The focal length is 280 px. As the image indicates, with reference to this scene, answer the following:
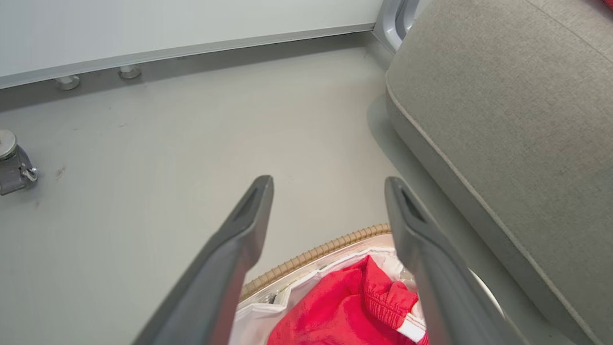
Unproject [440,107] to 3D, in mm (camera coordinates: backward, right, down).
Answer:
(-392, 194, -94)

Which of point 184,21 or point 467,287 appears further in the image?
point 184,21

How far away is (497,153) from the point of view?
1.115 feet

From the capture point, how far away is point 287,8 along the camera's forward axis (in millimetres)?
527

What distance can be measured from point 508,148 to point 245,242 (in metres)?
0.367

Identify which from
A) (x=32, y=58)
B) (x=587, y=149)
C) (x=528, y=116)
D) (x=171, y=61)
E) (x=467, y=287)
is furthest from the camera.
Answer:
(x=171, y=61)

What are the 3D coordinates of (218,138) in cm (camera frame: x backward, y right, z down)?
(-50.0, -15.6, -5.9)

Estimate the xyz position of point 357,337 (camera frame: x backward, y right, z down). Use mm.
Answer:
(-265, 49, 160)

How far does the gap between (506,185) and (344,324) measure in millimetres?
269

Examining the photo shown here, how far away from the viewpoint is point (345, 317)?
0.908ft

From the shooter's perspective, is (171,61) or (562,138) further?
(171,61)

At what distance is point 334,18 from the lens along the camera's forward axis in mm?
598

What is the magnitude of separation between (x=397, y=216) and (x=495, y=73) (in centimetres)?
32.6

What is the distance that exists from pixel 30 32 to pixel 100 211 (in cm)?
26.2

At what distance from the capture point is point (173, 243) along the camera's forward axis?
1.308 feet

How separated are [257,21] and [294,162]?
277 mm

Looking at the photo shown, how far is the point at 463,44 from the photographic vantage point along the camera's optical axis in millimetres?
338

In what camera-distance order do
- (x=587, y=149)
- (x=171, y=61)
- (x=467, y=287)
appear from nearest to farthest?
(x=467, y=287), (x=587, y=149), (x=171, y=61)

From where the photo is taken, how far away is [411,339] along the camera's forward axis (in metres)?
0.254

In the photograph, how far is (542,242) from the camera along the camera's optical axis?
32.8 cm

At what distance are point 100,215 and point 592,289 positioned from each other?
2.094 feet

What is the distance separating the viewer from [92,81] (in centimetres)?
52.0

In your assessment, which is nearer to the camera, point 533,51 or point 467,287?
point 467,287
